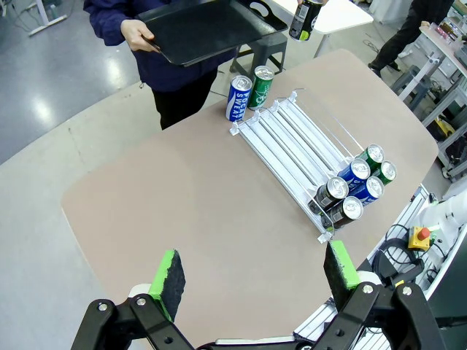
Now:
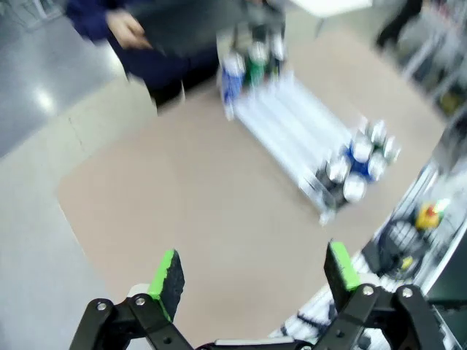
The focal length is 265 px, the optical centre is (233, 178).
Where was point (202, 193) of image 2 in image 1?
[204, 208]
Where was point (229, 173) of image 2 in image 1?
[231, 189]
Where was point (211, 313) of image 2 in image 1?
[210, 327]
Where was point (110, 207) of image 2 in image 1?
[111, 217]
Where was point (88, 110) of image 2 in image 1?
[87, 121]
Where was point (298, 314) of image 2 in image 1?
[294, 331]
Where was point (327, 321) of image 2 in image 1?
hidden
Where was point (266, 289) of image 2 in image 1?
[265, 304]
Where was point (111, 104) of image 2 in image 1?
[110, 117]
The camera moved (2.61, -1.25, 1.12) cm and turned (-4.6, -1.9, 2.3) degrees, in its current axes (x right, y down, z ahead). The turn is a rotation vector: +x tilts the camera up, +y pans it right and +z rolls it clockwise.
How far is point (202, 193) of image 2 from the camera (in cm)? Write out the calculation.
Same point in image 1: (204, 208)
Lens distortion: small
Without the rotation = (204, 208) rotated by (4.6, 1.9, -2.3) degrees = (214, 187)
Parallax in x = 214 − 202 = 12 px
Pixels from centre = 214 − 233 = -19 px
Depth = (focal length × move right − pixels from centre × move ahead) ÷ parallax = (265 × 2.61 − (-19) × 1.12) ÷ 12 = (691.65 − (-21.28)) ÷ 12 = 712.93 ÷ 12 = 59.4 cm
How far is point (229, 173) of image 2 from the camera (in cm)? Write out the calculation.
Same point in image 1: (231, 189)
Lens distortion: small
Without the rotation = (231, 189) rotated by (4.6, 1.9, -2.3) degrees = (240, 168)
Parallax in x = 240 − 229 = 11 px
Pixels from centre = 240 − 233 = 7 px
Depth = (focal length × move right − pixels from centre × move ahead) ÷ parallax = (265 × 2.61 − 7 × 1.12) ÷ 11 = (691.65 − 7.84) ÷ 11 = 683.81 ÷ 11 = 62.2 cm
